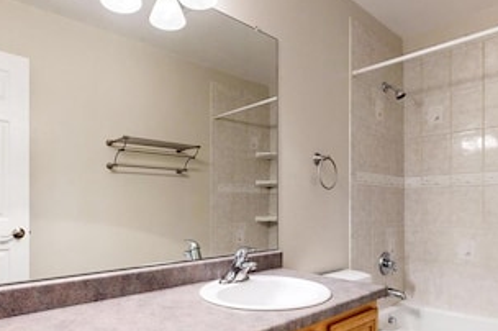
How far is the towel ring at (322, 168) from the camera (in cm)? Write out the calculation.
Endpoints: (320, 152), (330, 190)
Actual span: about 22.2 cm
Apparent span = sqrt((330 - 320)^2 + (190 - 152)^2) = 39 px
Focal length: about 370 px
Depth = focal length * actual span / apparent span = 370 * 22.2 / 39 = 210.6 cm
